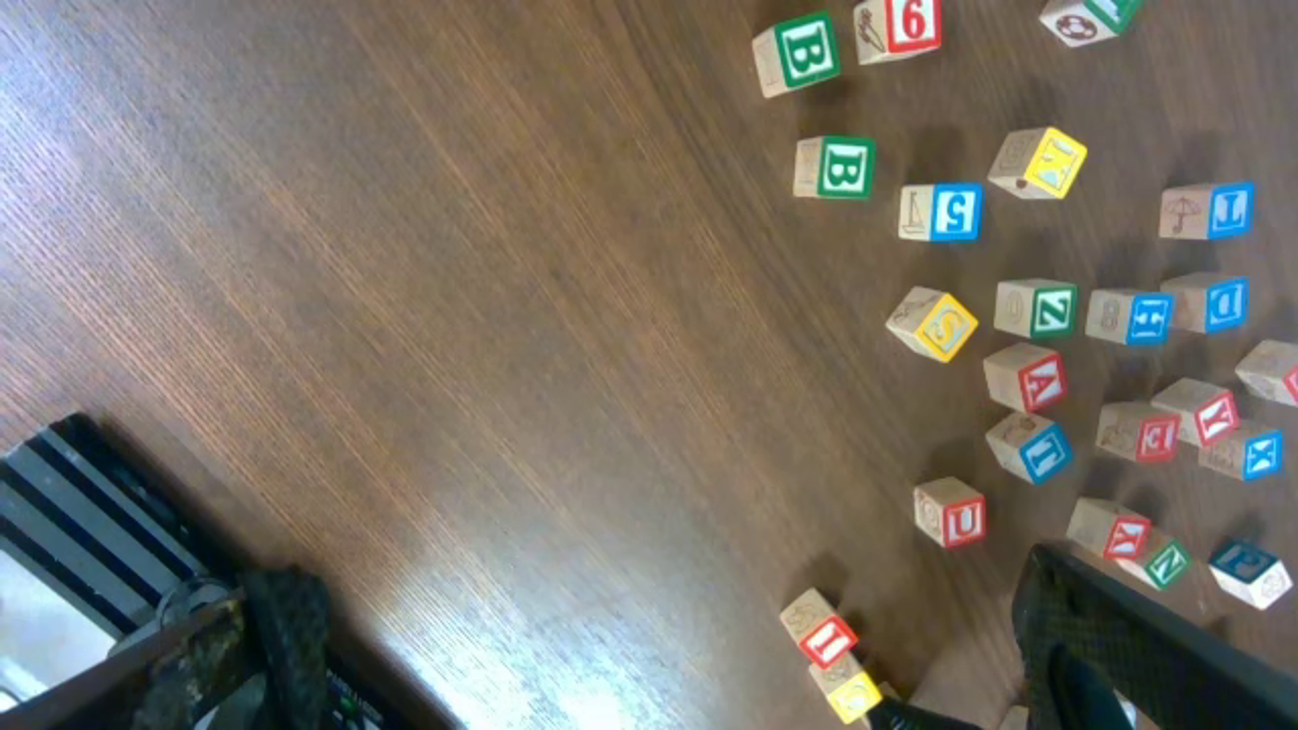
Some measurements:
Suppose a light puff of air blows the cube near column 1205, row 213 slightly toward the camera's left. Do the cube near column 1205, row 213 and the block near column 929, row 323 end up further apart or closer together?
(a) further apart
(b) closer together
b

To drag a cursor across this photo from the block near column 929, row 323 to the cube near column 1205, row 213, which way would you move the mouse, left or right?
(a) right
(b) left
a

